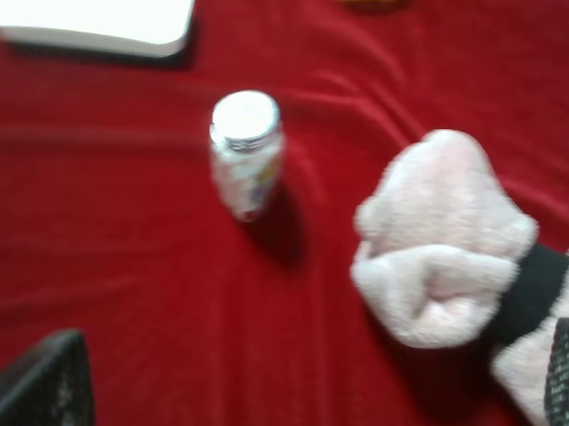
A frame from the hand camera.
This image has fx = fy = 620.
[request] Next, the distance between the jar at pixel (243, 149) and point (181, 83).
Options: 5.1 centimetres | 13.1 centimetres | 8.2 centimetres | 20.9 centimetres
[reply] 13.1 centimetres
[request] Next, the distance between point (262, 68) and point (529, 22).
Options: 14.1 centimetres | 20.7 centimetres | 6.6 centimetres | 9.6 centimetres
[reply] 20.7 centimetres
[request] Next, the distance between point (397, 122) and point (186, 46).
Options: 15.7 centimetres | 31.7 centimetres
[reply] 15.7 centimetres
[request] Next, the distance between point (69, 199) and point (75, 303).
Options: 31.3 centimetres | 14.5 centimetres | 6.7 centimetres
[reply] 6.7 centimetres
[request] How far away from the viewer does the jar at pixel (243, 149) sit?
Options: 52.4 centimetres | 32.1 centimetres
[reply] 32.1 centimetres
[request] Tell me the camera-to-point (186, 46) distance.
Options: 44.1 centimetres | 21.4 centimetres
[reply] 44.1 centimetres
